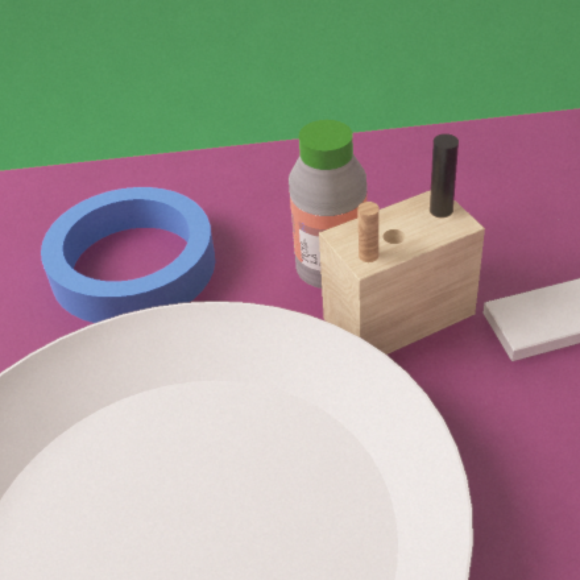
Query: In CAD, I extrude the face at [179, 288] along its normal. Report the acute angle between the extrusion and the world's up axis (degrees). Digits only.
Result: 90
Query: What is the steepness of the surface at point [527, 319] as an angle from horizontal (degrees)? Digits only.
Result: 0
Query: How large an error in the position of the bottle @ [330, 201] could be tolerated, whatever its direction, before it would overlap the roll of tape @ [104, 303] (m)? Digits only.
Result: 0.05
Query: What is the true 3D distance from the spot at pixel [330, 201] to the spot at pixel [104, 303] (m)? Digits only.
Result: 0.14
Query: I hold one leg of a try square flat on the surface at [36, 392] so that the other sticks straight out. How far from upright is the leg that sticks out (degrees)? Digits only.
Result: 43
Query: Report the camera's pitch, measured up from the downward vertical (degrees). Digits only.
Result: 46
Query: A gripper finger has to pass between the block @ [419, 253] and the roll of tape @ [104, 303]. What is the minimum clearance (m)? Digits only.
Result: 0.08
